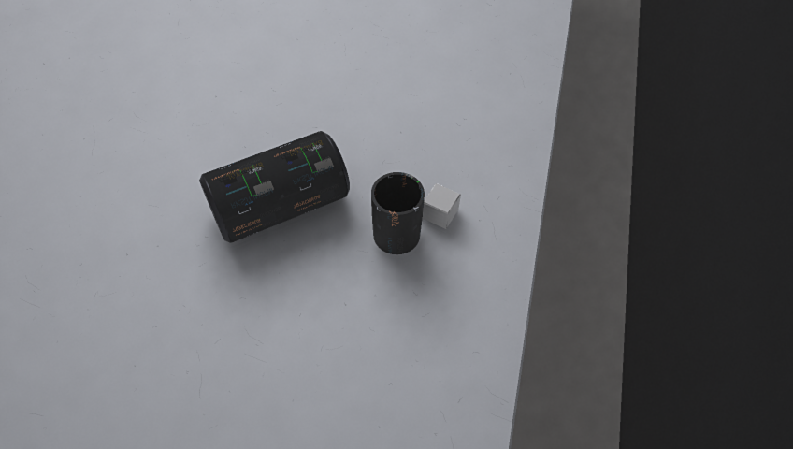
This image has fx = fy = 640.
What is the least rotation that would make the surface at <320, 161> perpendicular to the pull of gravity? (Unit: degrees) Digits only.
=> 27
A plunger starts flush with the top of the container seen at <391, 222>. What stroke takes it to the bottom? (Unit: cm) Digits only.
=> 6
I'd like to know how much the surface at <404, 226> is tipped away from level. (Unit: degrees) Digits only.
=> 89
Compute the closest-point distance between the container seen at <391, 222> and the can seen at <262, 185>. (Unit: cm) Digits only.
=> 3
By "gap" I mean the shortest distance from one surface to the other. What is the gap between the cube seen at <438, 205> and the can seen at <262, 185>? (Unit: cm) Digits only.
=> 7
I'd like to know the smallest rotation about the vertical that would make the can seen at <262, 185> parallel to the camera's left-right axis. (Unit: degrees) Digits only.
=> 27
